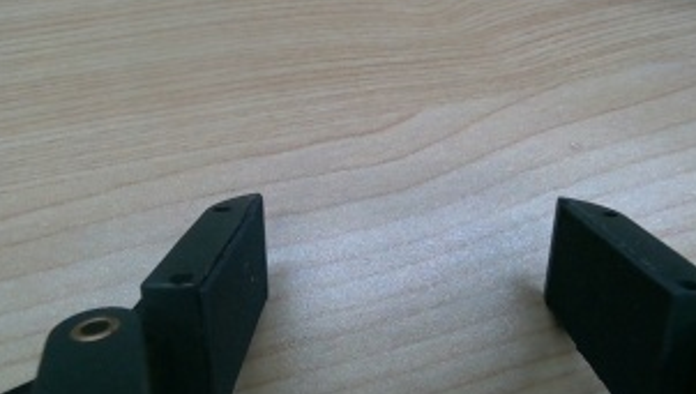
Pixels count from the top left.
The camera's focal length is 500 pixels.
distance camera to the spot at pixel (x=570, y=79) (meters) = 0.138
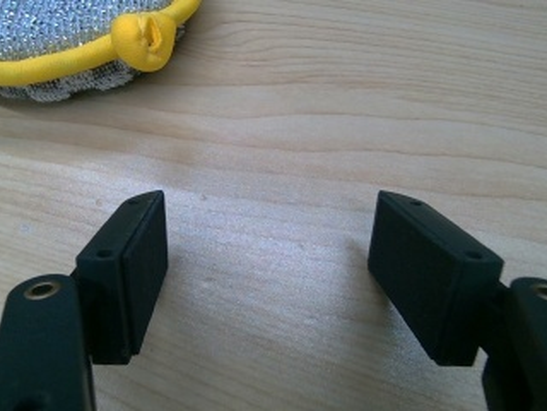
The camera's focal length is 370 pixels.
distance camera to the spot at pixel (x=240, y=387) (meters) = 0.090
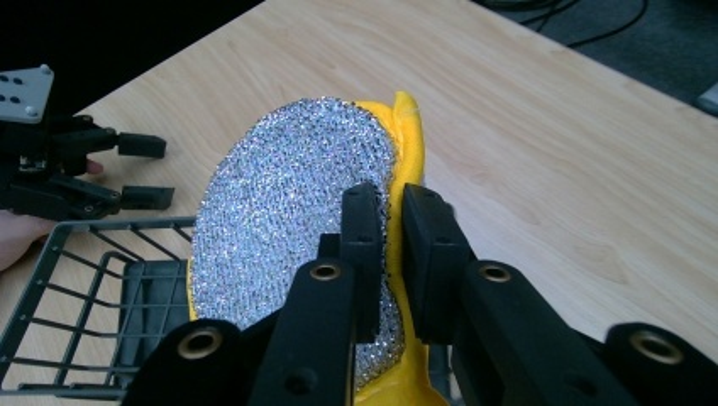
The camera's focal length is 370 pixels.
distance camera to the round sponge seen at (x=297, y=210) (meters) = 0.123
